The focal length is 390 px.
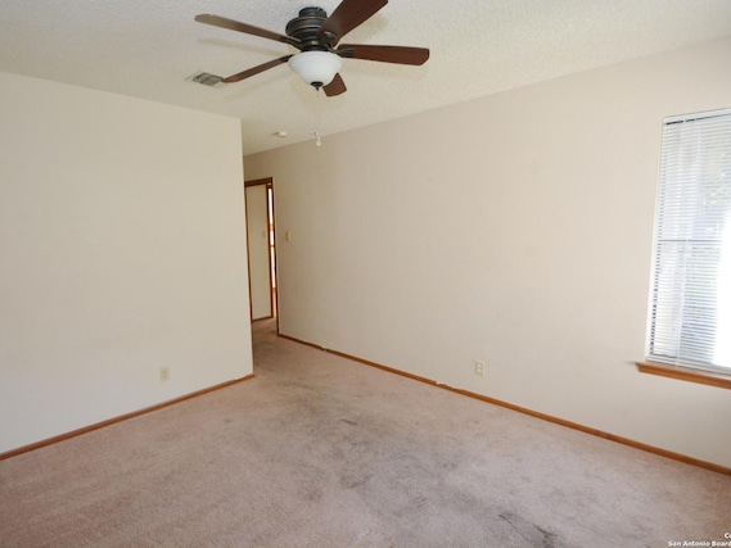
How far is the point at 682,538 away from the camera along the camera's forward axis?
71.9 inches

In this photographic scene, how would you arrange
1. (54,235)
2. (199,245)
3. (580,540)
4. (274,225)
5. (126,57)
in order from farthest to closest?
(274,225) → (199,245) → (54,235) → (126,57) → (580,540)

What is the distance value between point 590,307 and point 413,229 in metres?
1.56

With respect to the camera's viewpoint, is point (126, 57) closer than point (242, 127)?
Yes

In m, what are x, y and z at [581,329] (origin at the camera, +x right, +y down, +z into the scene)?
(1.48, 0.38, 2.70)

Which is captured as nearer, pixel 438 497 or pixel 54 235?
pixel 438 497

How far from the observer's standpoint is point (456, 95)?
2.98 m

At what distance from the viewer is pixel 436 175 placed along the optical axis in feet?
11.0

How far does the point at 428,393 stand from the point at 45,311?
2903 millimetres

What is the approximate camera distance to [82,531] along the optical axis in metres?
1.93

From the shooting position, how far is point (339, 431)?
2.82 m

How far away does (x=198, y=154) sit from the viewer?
3.34 meters

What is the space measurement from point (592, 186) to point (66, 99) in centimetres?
354

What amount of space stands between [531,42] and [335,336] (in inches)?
130

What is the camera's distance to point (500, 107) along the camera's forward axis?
2.92m

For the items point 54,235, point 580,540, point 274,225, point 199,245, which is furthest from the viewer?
point 274,225

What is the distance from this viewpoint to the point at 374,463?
2429 millimetres

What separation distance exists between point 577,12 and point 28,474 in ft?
12.8

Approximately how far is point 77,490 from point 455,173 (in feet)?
10.7

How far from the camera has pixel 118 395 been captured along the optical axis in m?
3.01

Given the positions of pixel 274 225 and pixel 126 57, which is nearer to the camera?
pixel 126 57

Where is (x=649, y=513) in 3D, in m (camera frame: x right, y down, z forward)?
(1.43, 1.21, 1.97)

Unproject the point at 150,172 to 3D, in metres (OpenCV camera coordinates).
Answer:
(-1.67, -0.79, 3.09)
